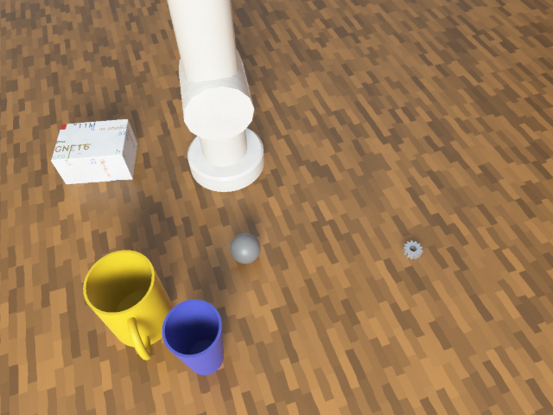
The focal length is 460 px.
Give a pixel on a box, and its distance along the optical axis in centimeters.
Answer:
(95, 151), 70.3 centimeters

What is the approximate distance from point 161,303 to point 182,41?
1.032ft

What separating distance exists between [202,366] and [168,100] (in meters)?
0.524

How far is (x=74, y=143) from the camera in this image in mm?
714

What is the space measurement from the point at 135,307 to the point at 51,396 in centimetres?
17.7

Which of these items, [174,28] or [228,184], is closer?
[174,28]

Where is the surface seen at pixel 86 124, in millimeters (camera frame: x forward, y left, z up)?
(738, 312, 136)

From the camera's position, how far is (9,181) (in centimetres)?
75.2

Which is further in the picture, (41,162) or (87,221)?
(41,162)

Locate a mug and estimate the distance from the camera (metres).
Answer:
(124, 290), 0.609 metres

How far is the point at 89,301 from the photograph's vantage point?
50.8 centimetres

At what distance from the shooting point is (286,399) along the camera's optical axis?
1.783ft

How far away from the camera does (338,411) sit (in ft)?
1.757

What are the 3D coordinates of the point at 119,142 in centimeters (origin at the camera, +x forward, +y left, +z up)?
(71.3, 24.8, 10.3)

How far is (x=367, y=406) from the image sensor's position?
1.765 ft

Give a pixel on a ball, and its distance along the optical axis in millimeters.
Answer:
(244, 248), 618 millimeters

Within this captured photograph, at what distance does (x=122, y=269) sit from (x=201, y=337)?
0.133m

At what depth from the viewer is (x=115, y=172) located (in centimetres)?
72.9

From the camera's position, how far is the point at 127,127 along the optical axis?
73.7cm

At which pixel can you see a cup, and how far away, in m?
[195,335], 0.568 m
